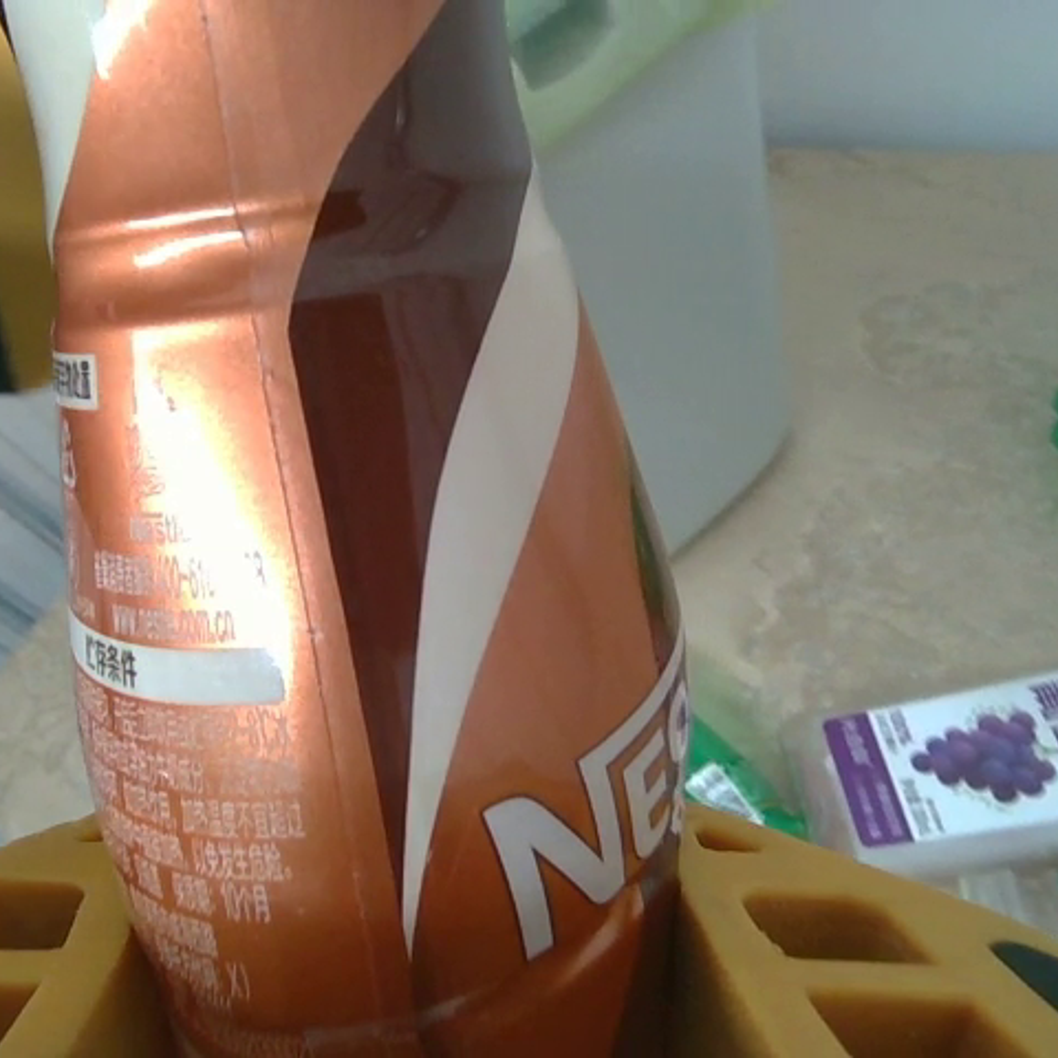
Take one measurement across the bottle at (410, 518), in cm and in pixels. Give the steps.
Real span ≈ 4.2 cm
Edge pixels: (70, 554), (642, 495)
Apparent span = √((642 - 70)² + (554 - 495)²) = 575 px
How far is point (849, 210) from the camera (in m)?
0.563
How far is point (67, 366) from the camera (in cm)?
5.7
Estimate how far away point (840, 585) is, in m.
0.419
